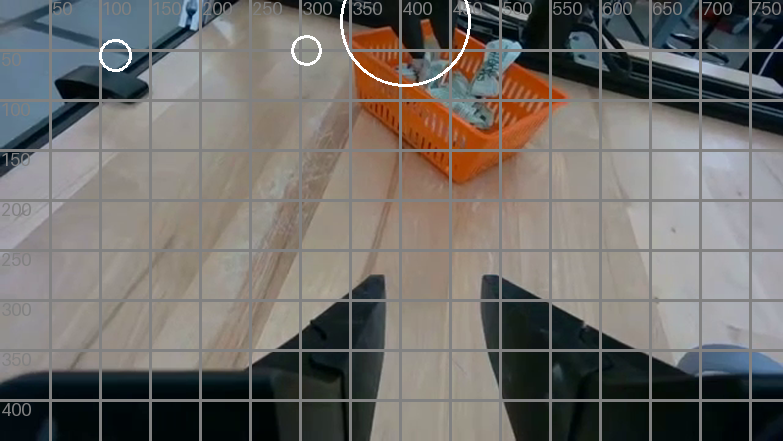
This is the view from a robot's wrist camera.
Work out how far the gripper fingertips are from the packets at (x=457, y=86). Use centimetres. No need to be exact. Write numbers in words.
Twenty-eight centimetres
